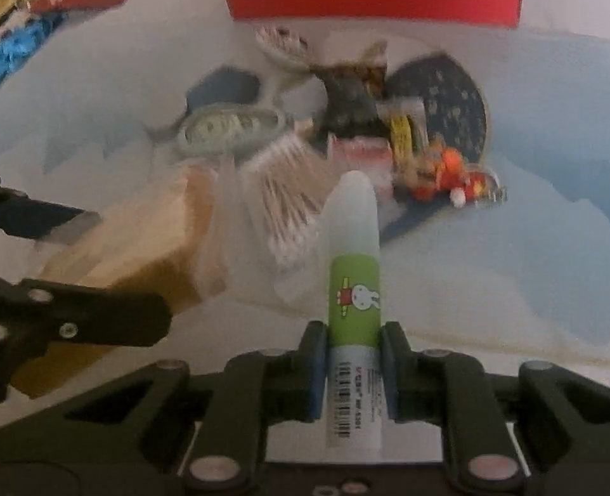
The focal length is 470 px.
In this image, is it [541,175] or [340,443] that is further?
[541,175]

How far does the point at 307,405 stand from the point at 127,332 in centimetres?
7.8

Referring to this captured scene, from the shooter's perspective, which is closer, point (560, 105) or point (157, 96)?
point (560, 105)

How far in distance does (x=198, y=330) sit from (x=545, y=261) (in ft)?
0.624

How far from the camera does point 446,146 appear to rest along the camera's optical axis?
0.932 ft

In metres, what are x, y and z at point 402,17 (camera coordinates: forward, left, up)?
(0.378, -0.084, 0.205)

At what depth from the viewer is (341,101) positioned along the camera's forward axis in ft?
0.949

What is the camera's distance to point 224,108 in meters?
0.330

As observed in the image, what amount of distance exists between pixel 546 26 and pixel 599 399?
1.257 ft

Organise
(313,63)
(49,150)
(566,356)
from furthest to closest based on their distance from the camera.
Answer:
(49,150) > (313,63) > (566,356)

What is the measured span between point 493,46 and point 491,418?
34.9cm

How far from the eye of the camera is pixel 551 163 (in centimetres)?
26.0

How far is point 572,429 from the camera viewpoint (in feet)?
0.199

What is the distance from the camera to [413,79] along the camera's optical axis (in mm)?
328

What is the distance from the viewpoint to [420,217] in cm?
25.9

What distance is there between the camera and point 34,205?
0.666ft

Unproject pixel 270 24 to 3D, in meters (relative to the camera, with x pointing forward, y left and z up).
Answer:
(0.421, 0.038, 0.215)

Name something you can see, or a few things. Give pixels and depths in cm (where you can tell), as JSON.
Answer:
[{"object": "grey-green oval case", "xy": [233, 125], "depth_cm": 31.7}, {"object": "dark snack packet", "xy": [352, 92], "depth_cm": 28.8}, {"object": "orange toy keyring", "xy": [454, 179]}]
